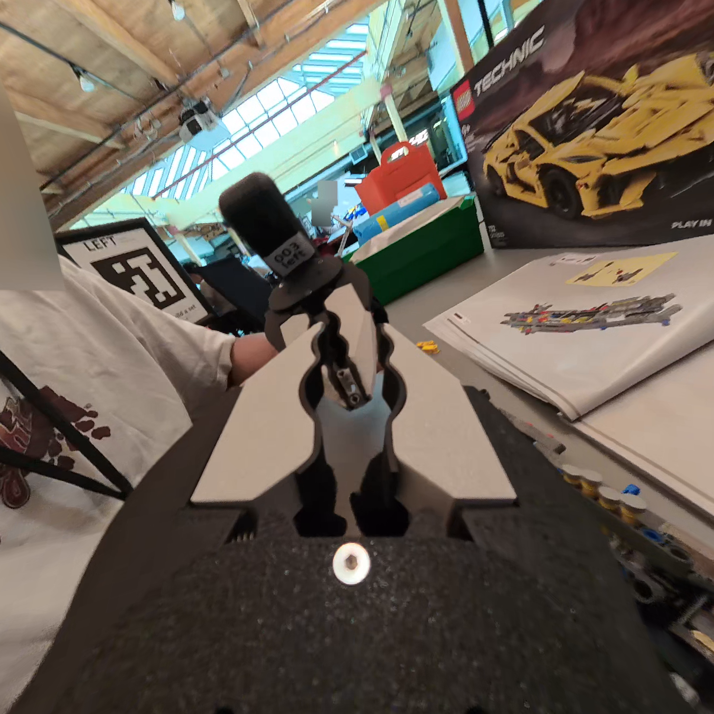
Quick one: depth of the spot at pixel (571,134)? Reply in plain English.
The spot at pixel (571,134) appears at a camera distance of 0.338 m.
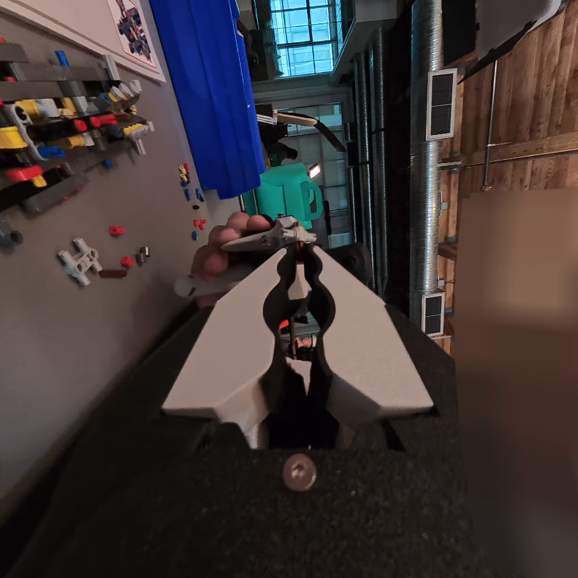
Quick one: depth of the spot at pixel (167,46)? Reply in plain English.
The spot at pixel (167,46) appears at a camera distance of 0.375 m.
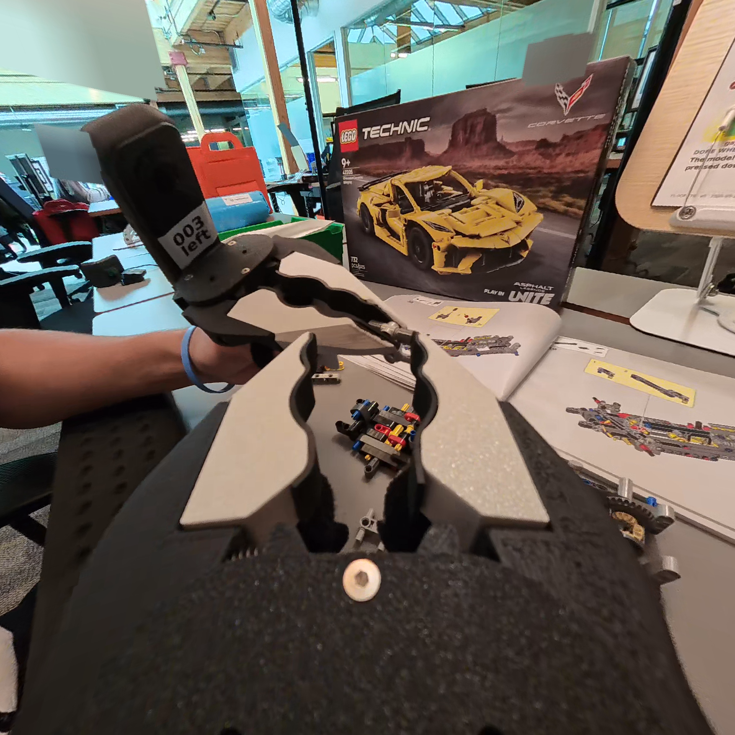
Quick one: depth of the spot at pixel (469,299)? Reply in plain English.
The spot at pixel (469,299) appears at a camera distance of 0.496 m.
